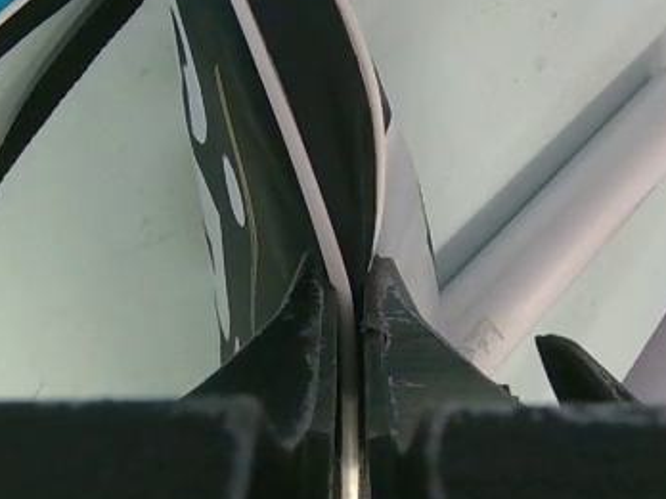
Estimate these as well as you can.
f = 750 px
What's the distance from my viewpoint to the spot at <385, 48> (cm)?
40.1 centimetres

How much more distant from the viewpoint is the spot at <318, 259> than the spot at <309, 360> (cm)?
3.3 centimetres

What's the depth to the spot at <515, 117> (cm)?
52.1 centimetres

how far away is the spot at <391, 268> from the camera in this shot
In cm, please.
13.8 centimetres

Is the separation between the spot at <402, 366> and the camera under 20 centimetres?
Yes

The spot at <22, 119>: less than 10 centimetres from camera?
No

